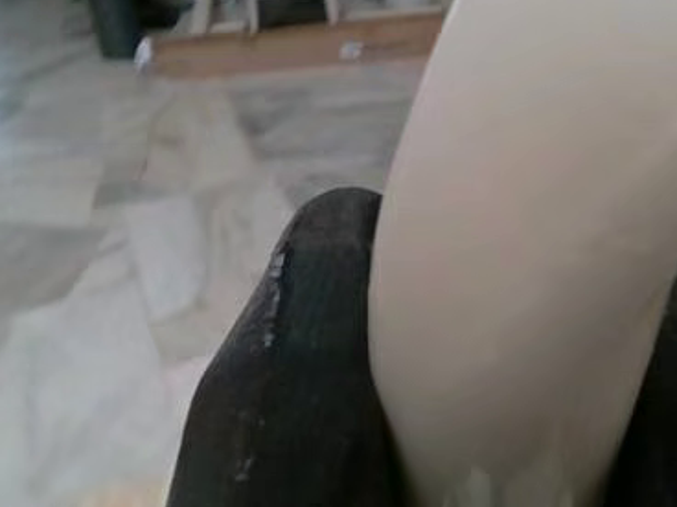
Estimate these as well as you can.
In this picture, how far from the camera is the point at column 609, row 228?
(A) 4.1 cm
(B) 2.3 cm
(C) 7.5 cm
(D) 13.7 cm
(C) 7.5 cm
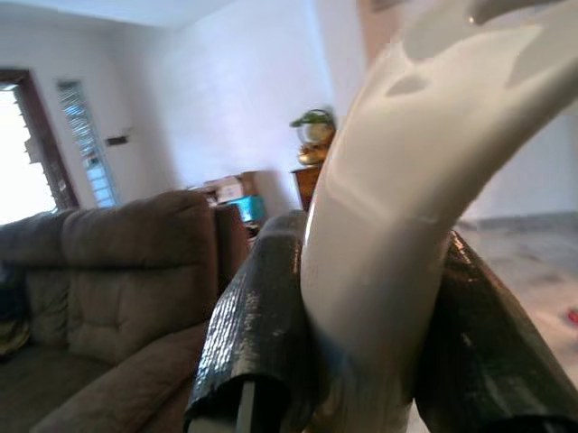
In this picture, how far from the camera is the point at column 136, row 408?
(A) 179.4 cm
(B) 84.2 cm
(B) 84.2 cm
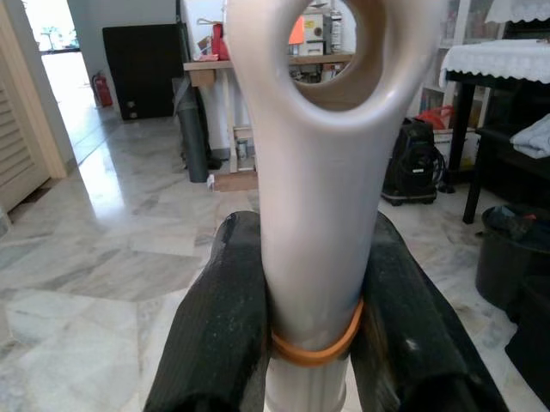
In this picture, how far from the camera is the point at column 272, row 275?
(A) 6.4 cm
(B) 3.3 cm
(A) 6.4 cm
